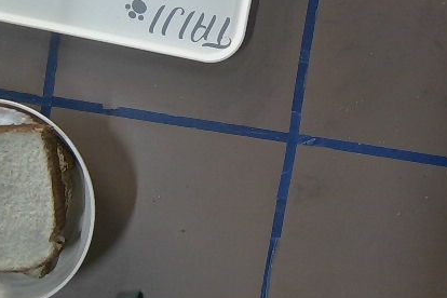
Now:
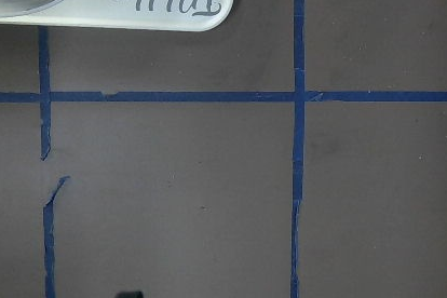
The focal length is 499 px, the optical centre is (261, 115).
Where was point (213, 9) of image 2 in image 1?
[223, 42]
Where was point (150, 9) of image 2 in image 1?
[163, 33]
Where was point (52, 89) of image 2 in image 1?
[55, 94]
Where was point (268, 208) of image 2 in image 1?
[246, 241]
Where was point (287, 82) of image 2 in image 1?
[283, 123]
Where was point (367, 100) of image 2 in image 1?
[356, 152]
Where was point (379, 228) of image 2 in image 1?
[349, 276]
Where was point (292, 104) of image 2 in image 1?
[284, 144]
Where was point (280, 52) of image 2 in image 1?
[280, 93]
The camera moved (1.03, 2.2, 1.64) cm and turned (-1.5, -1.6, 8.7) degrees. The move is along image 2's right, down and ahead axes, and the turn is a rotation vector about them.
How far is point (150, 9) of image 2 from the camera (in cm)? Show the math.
Match in image 1: (163, 33)
Lens distortion: small
Corrected for the turn = (163, 33) rotated by (1.5, 1.6, -8.7) degrees = (165, 35)
Parallax in y = 35 − 9 = 26 px
Pixels from centre = 35 − 115 = -80 px
Depth = (focal length × move down − pixels from centre × move ahead) / parallax = (499 × 2.2 − (-80) × 1.64) / 26 = (1097.8 − (-131.2)) / 26 = 1229 / 26 = 47.3 cm
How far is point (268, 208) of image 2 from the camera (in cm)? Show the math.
Match in image 1: (246, 241)
Lens distortion: small
Corrected for the turn = (246, 241) rotated by (1.5, 1.6, -8.7) degrees = (278, 227)
Parallax in y = 227 − 208 = 19 px
Pixels from centre = 227 − 115 = 112 px
Depth = (focal length × move down − pixels from centre × move ahead) / parallax = (499 × 2.2 − 112 × 1.64) / 19 = (1097.8 − 183.68) / 19 = 914.12 / 19 = 48.1 cm
